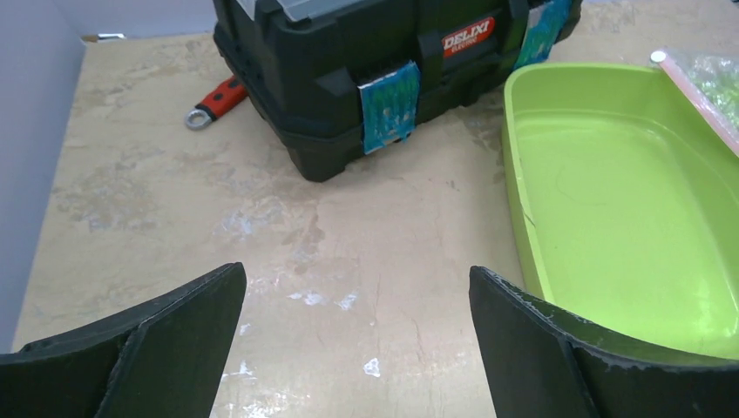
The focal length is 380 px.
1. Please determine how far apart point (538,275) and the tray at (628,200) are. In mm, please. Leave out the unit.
231
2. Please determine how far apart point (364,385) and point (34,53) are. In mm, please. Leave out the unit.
565
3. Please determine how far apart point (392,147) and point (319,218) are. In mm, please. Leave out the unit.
137
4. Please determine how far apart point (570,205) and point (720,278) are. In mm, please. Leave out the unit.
177
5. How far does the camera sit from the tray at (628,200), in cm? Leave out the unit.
46.6
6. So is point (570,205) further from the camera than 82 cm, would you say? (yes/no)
no
